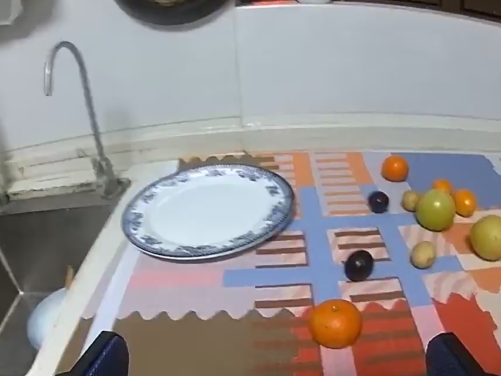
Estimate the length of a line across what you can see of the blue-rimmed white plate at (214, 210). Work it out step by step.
Actual span ~ 21.4 cm
Edges: (124, 230), (293, 194)
Span in pixels = sqrt((293 - 124)**2 + (230 - 194)**2) = 173 px
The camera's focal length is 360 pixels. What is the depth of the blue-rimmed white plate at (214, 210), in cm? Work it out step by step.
Depth = focal length * actual span / span in pixels = 360 * 21.4 / 173 = 44.5 cm
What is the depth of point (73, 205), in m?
0.527
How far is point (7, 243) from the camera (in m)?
0.557
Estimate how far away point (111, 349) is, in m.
0.092
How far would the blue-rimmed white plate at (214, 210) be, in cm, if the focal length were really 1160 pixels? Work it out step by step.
Depth = focal length * actual span / span in pixels = 1160 * 21.4 / 173 = 143.5 cm
